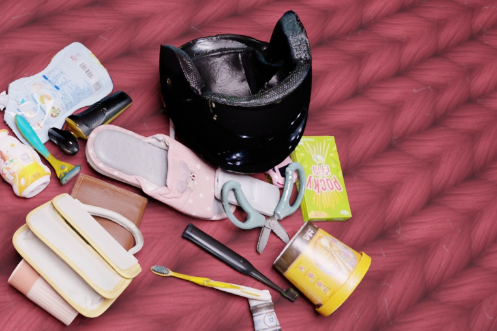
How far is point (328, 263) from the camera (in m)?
0.897
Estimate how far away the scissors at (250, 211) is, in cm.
98.3
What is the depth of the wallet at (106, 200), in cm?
93.7
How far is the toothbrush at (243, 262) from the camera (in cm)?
96.5
